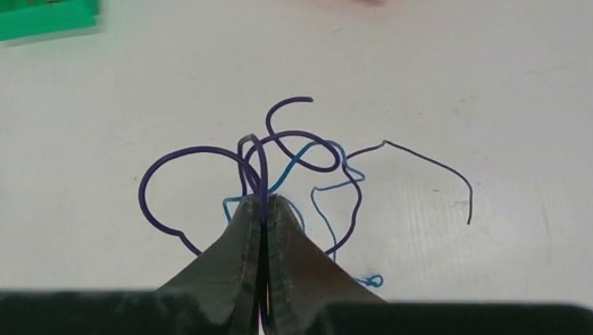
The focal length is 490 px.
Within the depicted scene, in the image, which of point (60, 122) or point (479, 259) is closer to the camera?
point (479, 259)

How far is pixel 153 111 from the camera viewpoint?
0.485 meters

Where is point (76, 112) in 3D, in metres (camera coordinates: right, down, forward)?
(-0.230, -0.057, 0.496)

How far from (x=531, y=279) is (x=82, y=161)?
0.432 m

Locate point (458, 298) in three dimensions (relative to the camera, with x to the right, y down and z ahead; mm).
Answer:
(137, 111, 431)

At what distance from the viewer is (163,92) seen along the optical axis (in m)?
0.486

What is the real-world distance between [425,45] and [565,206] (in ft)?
0.602

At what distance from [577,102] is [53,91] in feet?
1.660

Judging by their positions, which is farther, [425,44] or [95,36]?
[95,36]

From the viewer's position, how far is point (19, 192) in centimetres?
49.4

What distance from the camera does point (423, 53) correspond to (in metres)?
0.457

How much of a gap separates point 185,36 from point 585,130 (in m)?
0.379

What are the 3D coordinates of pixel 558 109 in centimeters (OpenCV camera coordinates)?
(22.8, -5.1, 43.7)

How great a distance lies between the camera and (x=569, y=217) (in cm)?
42.8

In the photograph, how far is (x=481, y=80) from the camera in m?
0.448

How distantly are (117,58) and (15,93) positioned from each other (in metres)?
0.122

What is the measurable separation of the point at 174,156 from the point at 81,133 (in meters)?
0.106

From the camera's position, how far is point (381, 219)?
0.447 m

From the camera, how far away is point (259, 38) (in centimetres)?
47.9

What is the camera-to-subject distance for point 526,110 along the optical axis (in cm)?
44.0

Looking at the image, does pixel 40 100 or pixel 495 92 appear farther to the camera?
pixel 40 100
